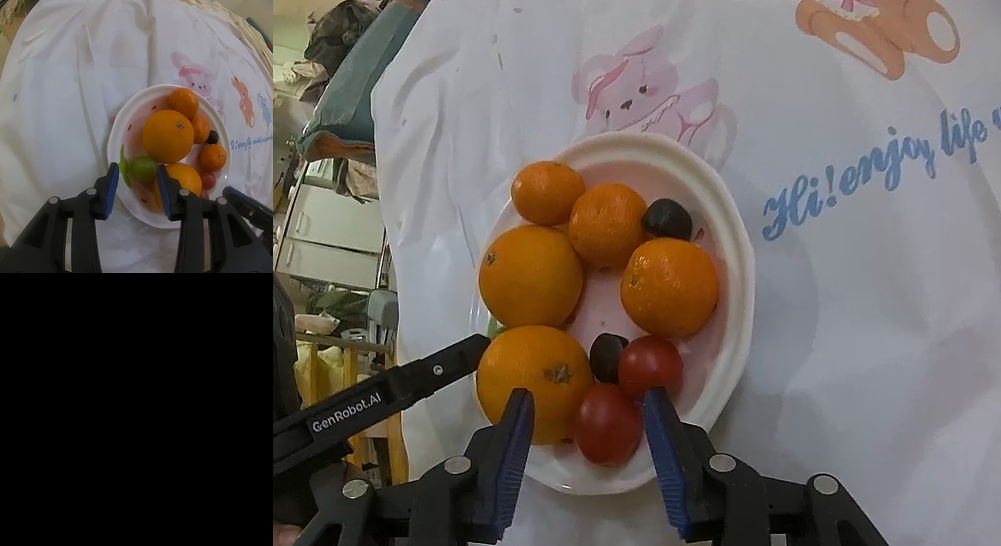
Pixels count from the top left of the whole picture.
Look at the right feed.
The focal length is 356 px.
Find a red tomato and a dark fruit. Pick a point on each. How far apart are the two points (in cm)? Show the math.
Red tomato: pixel (607, 425), depth ≈ 14.7 cm
Dark fruit: pixel (606, 356), depth ≈ 17.3 cm
Gap across the image ≈ 2.6 cm
Depth gap = 17.3 - 14.7 = 2.6 cm
Total distance = √(gap across the image² + depth gap²) = √(2.6² + 2.6²) = 3.7 cm
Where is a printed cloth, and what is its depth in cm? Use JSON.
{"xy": [860, 328], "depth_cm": 9.8}
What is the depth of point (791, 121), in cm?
12.2
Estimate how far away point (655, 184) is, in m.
0.17
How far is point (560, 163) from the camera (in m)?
0.19
